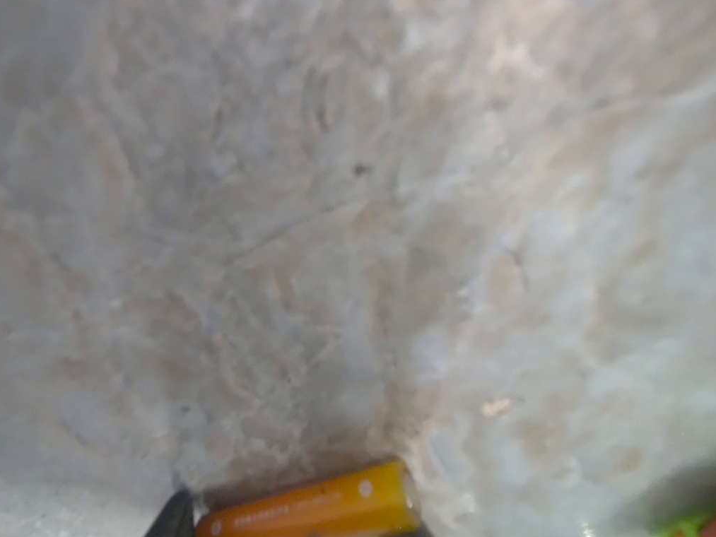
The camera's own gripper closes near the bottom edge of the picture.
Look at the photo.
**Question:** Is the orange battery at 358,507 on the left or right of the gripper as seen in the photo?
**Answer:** right

